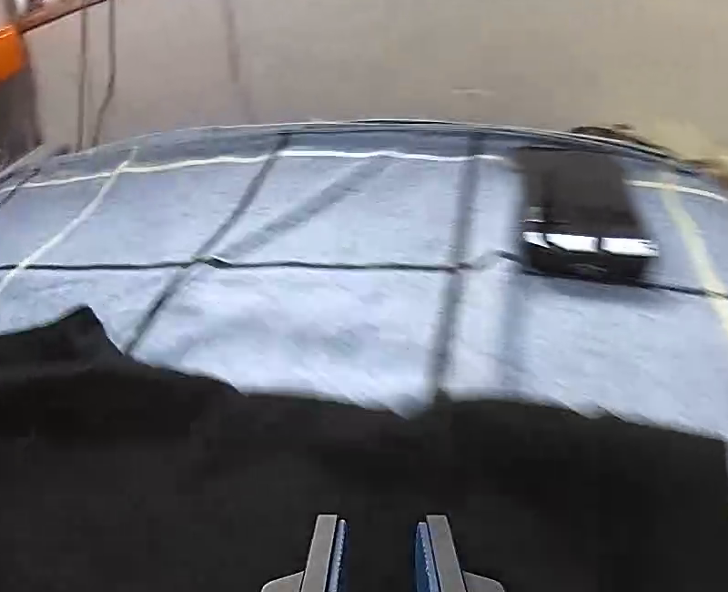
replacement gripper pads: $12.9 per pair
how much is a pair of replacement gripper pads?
a pair of replacement gripper pads costs $12.9.
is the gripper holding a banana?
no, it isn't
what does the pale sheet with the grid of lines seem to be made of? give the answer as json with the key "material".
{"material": "fabric"}
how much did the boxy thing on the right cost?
the photo doesn't show what it cost, so i can't tell.
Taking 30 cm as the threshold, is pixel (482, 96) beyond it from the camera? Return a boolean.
True
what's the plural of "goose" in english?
geese
